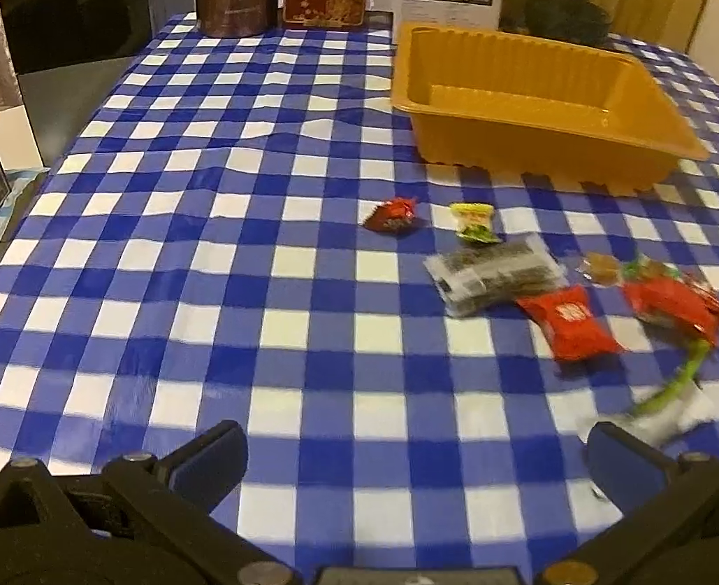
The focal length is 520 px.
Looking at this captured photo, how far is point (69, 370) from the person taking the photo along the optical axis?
278mm

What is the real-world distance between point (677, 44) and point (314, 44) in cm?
63.8

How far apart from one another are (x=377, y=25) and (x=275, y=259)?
1.571ft

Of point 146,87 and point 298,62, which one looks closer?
point 146,87

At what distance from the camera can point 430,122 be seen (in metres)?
0.388

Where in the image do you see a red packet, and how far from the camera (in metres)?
(569, 323), 0.287 metres

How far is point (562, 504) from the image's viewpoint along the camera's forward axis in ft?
0.775

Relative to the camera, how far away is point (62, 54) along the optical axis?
0.785 meters

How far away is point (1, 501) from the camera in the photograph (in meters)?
0.070

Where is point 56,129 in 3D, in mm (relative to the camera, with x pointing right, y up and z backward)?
(-620, 326, -892)

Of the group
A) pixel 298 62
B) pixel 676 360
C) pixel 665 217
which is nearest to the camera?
pixel 676 360

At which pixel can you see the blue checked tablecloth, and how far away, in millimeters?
[223,290], 326 millimeters

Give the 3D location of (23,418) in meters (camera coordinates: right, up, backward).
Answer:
(-0.199, -0.071, -0.253)

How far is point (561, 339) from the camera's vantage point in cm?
28.3

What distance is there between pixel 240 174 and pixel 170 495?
360mm

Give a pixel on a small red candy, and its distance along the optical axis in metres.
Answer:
[392, 215], 0.358 metres

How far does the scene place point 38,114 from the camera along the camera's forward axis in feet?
2.830

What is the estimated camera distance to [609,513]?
0.756 feet

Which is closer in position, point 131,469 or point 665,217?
point 131,469

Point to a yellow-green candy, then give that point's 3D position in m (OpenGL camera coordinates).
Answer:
[474, 222], at (0.083, 0.051, -0.369)

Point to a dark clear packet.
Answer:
[493, 274]

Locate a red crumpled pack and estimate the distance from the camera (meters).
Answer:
(673, 299), 0.277 meters

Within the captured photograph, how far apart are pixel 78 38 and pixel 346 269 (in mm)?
799
